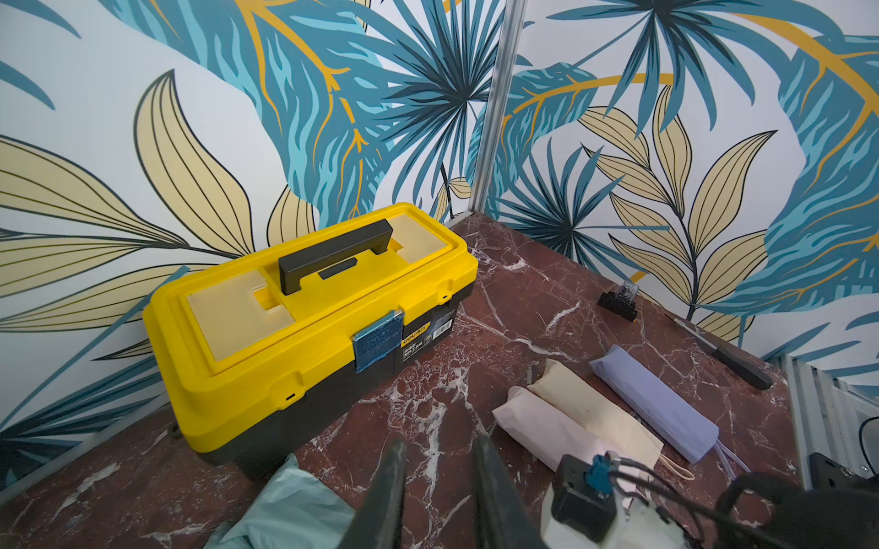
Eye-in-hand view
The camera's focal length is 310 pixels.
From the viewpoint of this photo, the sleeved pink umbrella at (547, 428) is 39.9 cm away.
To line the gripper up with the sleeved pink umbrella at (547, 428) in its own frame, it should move 14.2 cm right and 26.1 cm down.
